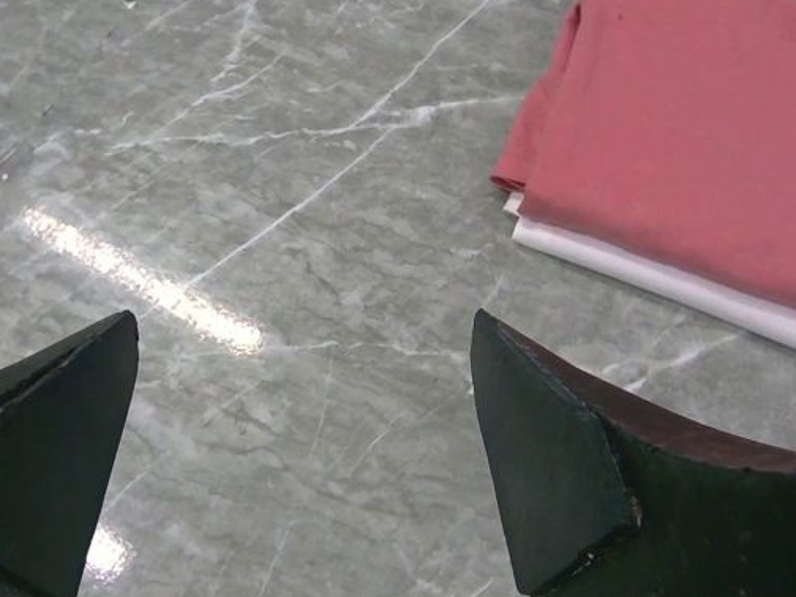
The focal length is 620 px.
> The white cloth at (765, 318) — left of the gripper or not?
No
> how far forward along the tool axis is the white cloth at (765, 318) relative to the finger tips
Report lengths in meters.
0.118 m from the fingertips.
